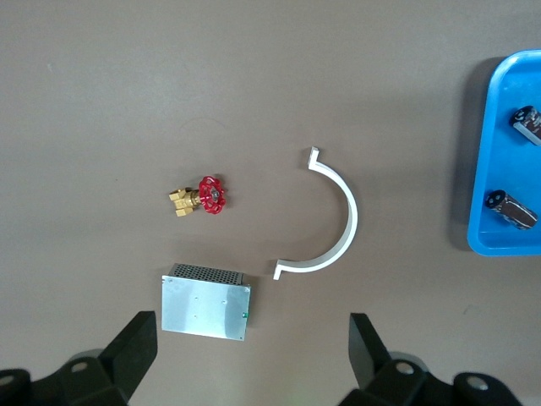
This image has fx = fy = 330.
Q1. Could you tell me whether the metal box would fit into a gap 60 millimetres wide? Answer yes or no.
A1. no

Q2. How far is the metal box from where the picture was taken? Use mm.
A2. approx. 486 millimetres

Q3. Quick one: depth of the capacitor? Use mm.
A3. approx. 434 millimetres

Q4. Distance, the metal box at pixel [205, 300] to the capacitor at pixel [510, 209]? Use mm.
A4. approx. 443 millimetres

